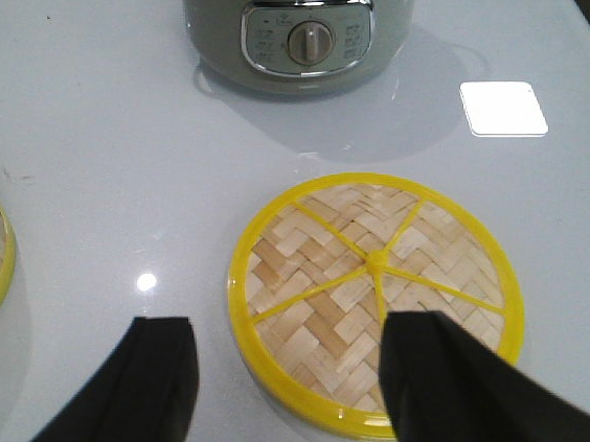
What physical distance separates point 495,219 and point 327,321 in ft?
0.634

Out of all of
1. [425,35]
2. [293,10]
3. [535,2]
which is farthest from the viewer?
[535,2]

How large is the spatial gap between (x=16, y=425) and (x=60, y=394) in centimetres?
3.2

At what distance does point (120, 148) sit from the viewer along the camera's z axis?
499 millimetres

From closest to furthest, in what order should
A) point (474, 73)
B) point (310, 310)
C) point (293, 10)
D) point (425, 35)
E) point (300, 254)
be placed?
point (310, 310) < point (300, 254) < point (293, 10) < point (474, 73) < point (425, 35)

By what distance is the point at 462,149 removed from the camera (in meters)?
0.508

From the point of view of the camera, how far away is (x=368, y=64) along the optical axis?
513mm

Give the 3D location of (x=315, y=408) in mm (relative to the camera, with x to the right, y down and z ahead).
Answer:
(13, 122, 340)

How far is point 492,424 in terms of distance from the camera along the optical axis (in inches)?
3.09

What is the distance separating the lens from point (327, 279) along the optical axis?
0.377m

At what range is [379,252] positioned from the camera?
0.384m

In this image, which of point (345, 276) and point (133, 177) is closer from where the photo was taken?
point (345, 276)

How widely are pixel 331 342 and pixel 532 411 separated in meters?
0.285

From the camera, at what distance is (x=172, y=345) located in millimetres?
96

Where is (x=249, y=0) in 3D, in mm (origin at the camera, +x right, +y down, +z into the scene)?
(-39, -191, 444)

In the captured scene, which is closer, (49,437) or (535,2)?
(49,437)

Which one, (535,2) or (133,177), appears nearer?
(133,177)

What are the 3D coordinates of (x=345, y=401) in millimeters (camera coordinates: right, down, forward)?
(33, 118, 342)

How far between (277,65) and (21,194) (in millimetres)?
263

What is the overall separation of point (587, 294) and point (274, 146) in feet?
0.966

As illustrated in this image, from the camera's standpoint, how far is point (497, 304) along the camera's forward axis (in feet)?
1.260

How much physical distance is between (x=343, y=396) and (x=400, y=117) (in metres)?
0.302

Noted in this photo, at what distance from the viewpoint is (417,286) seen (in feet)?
1.230
